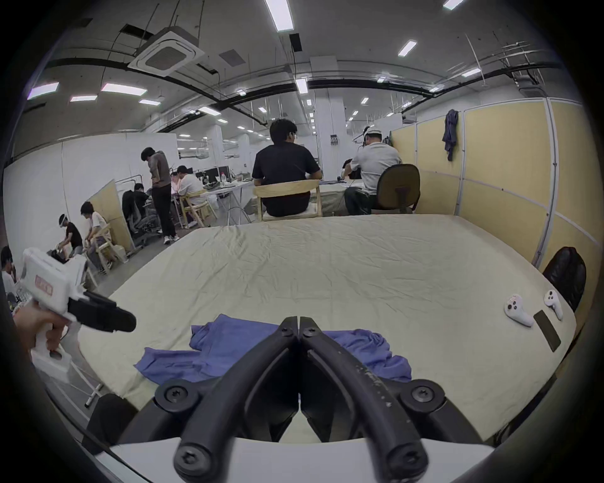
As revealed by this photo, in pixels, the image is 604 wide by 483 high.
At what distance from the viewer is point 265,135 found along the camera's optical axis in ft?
23.456

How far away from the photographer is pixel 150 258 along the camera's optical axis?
6.739ft

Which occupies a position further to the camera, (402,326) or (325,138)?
(325,138)

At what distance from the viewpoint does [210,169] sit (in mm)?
5722

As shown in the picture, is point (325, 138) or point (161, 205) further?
point (325, 138)

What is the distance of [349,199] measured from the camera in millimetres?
1861

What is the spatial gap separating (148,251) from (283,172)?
2809 millimetres

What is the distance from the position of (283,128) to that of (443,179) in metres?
1.693

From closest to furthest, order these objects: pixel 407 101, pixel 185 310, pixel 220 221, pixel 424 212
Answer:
pixel 185 310
pixel 424 212
pixel 220 221
pixel 407 101

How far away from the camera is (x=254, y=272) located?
629mm

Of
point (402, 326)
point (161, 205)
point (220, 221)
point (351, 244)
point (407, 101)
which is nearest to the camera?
point (402, 326)

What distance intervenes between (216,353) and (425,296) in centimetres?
55.8

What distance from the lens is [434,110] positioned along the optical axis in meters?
4.904

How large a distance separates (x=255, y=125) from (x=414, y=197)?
807.4 cm

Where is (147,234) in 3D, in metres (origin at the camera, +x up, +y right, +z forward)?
(0.148, -3.158, 2.729)

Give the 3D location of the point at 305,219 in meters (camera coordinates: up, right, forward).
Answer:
(0.139, 0.018, 1.118)

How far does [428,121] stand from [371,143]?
100.2 centimetres

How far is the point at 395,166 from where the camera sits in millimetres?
1127

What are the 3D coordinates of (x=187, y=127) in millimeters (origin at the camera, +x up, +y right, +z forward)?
(4997, -5019, 5638)

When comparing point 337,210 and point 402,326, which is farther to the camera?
point 337,210

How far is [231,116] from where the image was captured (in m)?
6.253

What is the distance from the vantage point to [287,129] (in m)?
1.241

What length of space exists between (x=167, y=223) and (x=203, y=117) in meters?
6.208
